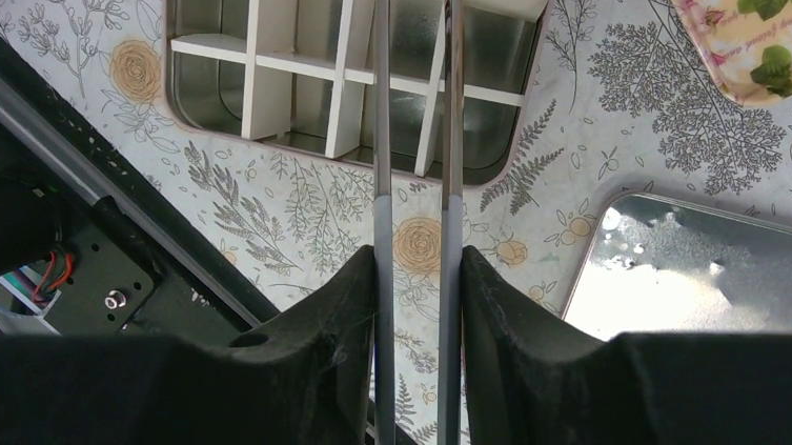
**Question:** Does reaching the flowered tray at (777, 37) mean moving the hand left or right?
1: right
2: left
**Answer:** 1

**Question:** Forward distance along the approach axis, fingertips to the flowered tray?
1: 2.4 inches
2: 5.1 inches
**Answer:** 2

